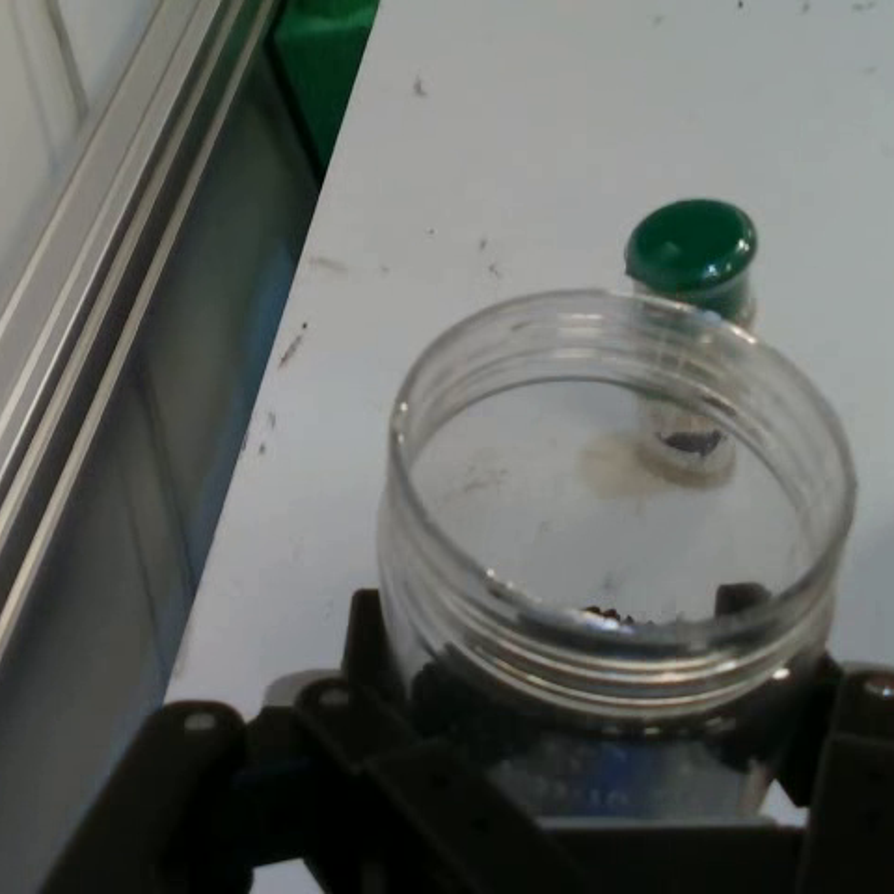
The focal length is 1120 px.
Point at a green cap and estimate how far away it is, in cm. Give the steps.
Location: (697, 243)
Endpoints: (636, 228), (746, 266)
Size in the image = sqrt((746 - 636)**2 + (266 - 228)**2) = 116 px
Actual size ~ 3.4 cm
Depth = focal length * actual size / size in the image = 1120 * 3.4 / 116 = 32.8 cm
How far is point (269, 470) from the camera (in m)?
0.472
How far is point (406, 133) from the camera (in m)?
0.587
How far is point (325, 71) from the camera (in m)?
0.885
